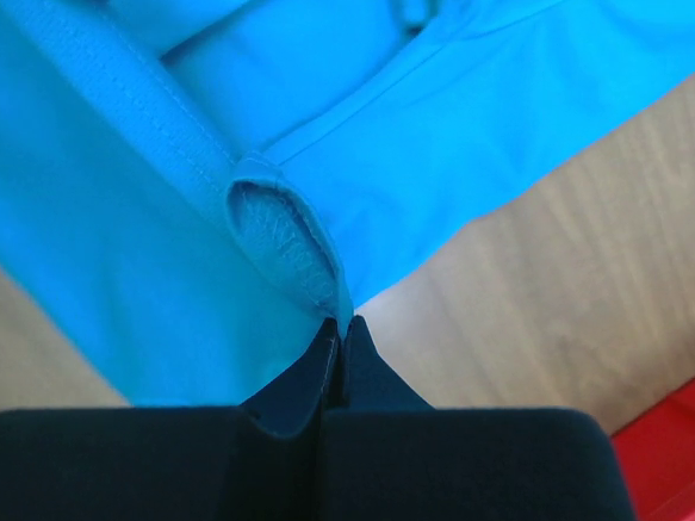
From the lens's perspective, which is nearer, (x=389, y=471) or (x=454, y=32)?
(x=389, y=471)

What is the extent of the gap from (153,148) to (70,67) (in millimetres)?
26

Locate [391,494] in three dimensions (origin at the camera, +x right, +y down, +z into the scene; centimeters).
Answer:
(0.3, 1.5, 3.0)

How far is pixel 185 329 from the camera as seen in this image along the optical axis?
7.82 inches

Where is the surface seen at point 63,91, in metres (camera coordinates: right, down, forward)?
(-0.102, -0.061, 0.171)

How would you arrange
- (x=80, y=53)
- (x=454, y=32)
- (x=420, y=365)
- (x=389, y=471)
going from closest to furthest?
(x=389, y=471), (x=80, y=53), (x=454, y=32), (x=420, y=365)

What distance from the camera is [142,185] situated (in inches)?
7.10

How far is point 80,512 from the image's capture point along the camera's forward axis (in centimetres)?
3.0

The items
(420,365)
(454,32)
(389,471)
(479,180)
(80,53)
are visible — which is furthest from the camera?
(420,365)

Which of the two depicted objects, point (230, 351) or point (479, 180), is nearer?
point (230, 351)

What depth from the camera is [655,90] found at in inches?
9.56

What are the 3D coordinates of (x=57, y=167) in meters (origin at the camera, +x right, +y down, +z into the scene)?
(-0.111, -0.036, 0.183)

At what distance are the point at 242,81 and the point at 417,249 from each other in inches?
4.46

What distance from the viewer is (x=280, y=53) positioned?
0.670ft

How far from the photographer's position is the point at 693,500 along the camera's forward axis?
0.225 meters

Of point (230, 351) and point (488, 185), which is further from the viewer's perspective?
point (488, 185)

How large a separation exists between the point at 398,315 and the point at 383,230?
0.048 metres

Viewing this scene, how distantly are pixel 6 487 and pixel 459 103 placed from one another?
22.5cm

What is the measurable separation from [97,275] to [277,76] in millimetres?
114

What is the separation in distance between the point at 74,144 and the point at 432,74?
153mm

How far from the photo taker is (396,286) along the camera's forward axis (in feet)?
0.800

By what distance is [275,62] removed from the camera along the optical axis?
20.5 centimetres

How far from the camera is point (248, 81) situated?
0.205 m
